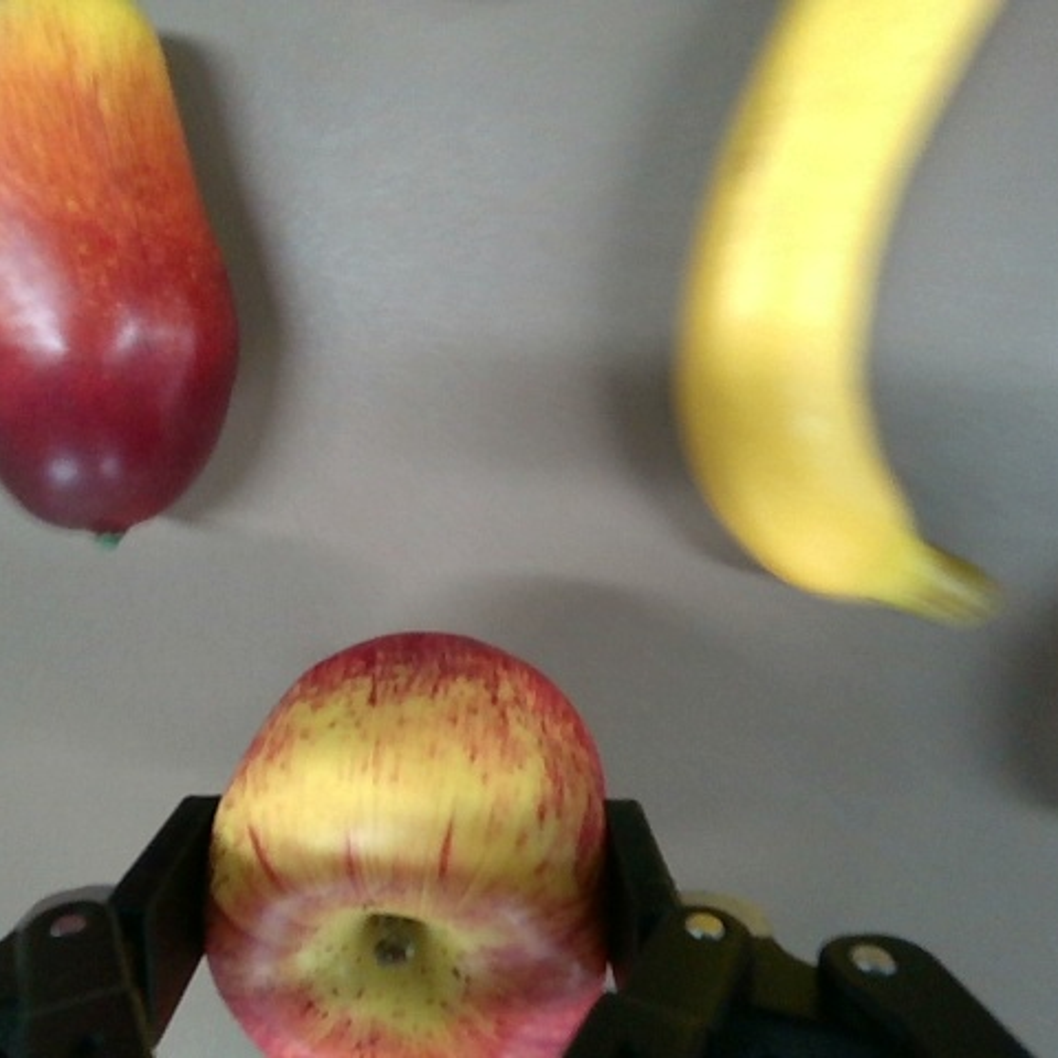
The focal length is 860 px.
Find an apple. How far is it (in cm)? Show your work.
Location: (404, 909)
Opposite edges: (212, 845), (605, 845)
Size in the image = 605 − 212 = 393 px
Physical size ≈ 6.2 cm
Depth = focal length × physical size ÷ size in the image = 860 × 6.2 ÷ 393 = 13.6 cm
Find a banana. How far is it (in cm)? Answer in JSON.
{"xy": [849, 87], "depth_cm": 17.1}
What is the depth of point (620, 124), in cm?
21.0
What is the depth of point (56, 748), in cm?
26.8
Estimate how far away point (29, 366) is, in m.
0.18
